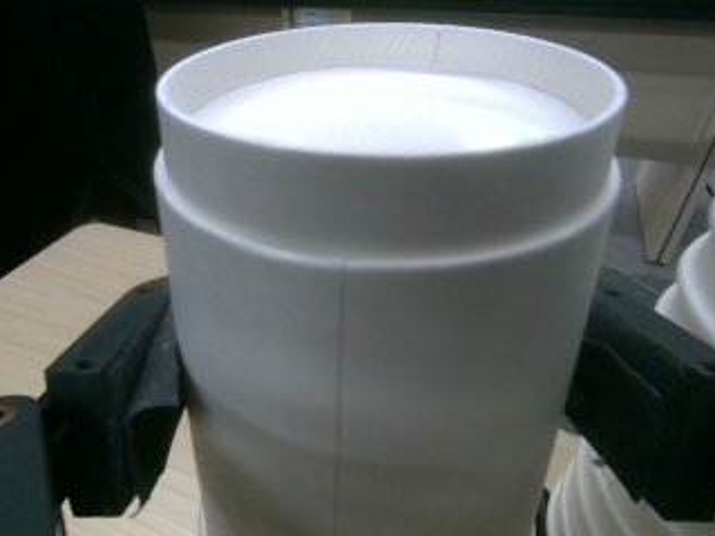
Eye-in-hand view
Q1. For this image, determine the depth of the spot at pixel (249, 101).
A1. The distance from the camera to the spot at pixel (249, 101) is 7.6 centimetres.

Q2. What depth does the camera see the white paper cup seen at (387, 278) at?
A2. Measured from the camera, the white paper cup seen at (387, 278) is 5.0 centimetres away.

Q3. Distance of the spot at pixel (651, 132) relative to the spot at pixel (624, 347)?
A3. The direct distance between the spot at pixel (624, 347) and the spot at pixel (651, 132) works out to 154.2 centimetres.

